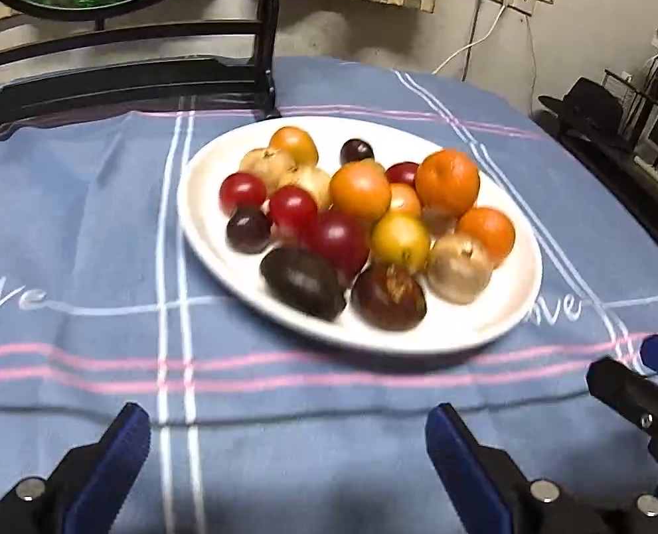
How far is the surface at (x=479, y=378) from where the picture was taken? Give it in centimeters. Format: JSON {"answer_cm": 21.7}
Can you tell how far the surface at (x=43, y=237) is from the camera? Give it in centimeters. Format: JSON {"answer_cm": 23.0}
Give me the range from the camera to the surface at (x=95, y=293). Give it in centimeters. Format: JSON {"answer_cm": 20.9}
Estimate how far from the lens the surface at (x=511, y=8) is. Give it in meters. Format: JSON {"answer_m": 0.958}
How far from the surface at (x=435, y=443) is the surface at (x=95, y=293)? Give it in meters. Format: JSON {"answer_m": 0.199}
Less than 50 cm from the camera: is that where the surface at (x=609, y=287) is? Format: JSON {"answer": true}
